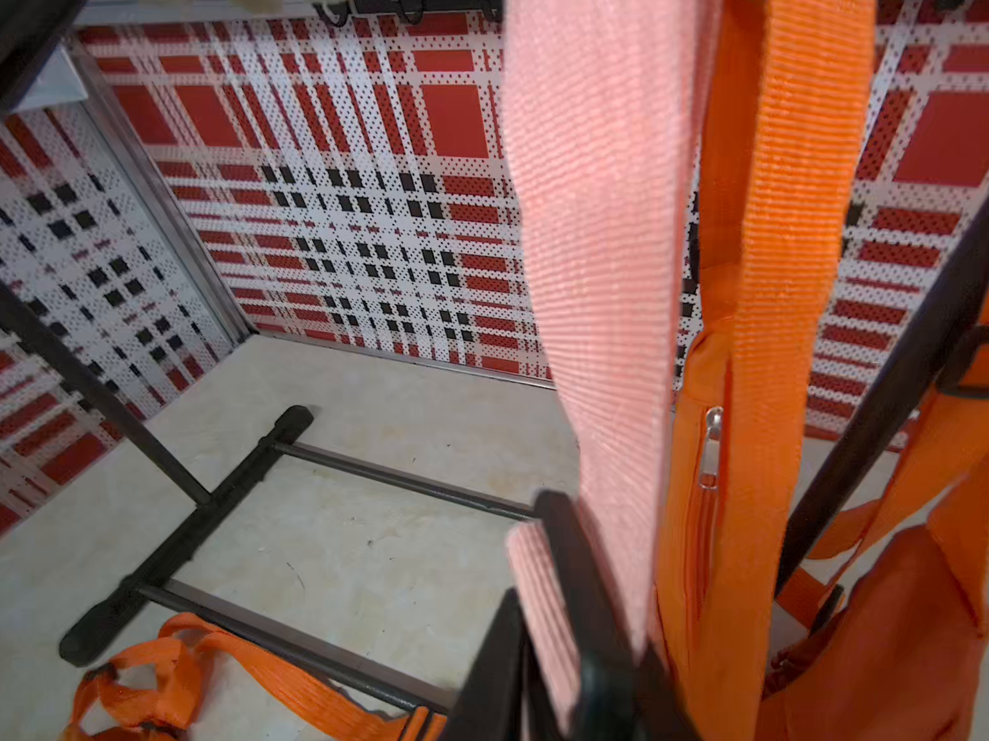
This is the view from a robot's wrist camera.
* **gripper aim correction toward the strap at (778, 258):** right: 4.3 centimeters, then up: 6.9 centimeters
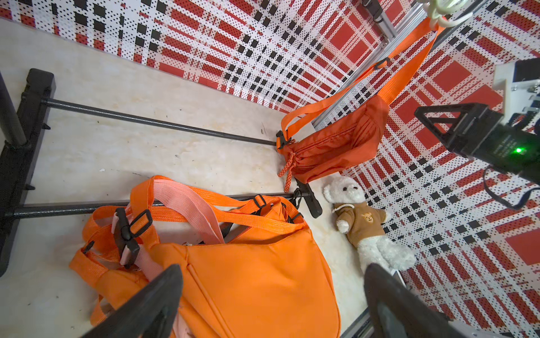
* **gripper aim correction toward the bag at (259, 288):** left: 1.8 centimeters, then down: 16.3 centimeters
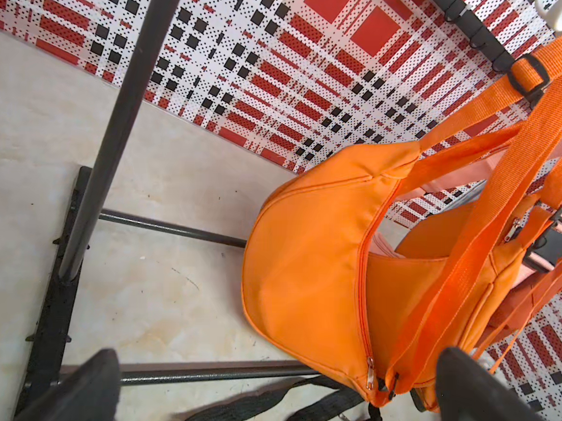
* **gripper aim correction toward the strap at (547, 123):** right: 21.1 centimeters, then up: 1.1 centimeters
